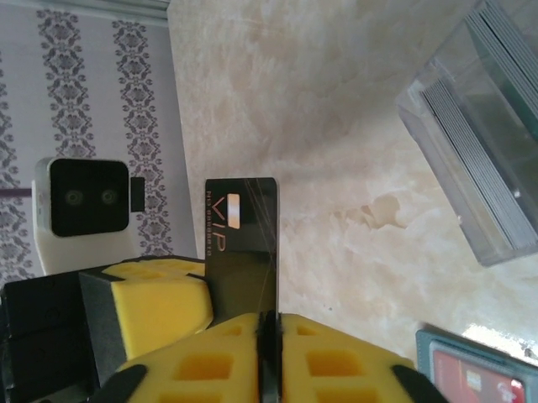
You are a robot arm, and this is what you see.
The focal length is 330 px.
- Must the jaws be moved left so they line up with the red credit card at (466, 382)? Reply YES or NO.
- NO
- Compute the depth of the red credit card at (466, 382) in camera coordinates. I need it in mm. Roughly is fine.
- 212 mm
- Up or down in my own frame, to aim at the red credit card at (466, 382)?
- down
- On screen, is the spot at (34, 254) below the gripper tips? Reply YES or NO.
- NO
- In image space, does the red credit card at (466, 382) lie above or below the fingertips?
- below
